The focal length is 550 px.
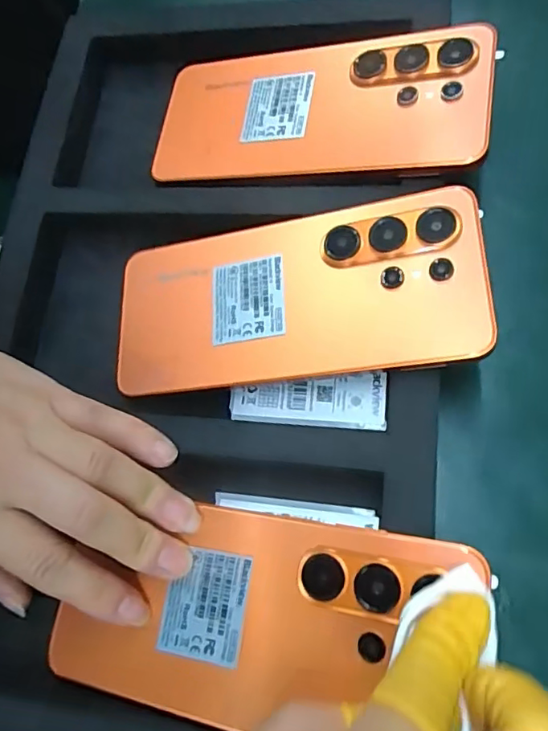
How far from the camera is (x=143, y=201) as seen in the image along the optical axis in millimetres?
279

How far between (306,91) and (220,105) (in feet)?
0.16

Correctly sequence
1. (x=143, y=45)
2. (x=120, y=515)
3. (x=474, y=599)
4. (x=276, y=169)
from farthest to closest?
(x=143, y=45) → (x=276, y=169) → (x=120, y=515) → (x=474, y=599)

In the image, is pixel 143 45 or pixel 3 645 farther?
pixel 143 45

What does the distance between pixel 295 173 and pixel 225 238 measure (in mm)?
46

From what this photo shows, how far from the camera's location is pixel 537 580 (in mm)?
221

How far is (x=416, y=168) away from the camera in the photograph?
24.5 centimetres

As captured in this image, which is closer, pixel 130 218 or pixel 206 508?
pixel 206 508

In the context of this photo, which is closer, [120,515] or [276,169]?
[120,515]

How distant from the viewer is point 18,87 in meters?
0.52

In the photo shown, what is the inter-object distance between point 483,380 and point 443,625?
0.371 ft

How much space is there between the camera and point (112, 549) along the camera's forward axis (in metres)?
0.21

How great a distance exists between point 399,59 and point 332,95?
3.5 centimetres

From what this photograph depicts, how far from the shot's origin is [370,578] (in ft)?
0.64

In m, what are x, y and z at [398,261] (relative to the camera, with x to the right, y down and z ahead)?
(0.053, -0.044, 0.231)

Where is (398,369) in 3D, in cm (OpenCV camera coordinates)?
(5.1, 0.2, 22.4)

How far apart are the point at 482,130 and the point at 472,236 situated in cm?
5.0

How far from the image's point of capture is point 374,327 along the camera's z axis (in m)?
0.23

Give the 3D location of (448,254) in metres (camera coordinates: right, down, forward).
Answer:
(0.072, -0.046, 0.224)

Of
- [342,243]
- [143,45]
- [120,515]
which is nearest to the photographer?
[120,515]

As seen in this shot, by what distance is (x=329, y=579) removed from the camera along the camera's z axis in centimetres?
20.2

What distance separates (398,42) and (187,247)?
14.3 cm

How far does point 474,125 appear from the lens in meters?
0.24
